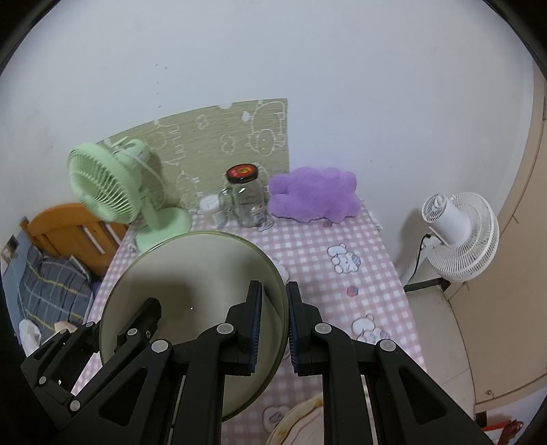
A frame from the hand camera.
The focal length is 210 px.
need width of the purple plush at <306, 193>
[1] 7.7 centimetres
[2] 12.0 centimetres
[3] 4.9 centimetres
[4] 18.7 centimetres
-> 2
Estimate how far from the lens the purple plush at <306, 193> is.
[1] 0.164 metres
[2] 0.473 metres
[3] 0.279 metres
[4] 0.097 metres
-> 2
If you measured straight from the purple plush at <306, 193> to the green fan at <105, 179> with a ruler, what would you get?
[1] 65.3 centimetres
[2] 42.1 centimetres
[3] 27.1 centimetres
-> 2
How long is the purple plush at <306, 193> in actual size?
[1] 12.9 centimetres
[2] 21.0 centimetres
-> 2
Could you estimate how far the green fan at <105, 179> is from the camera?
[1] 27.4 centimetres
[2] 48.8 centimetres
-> 1
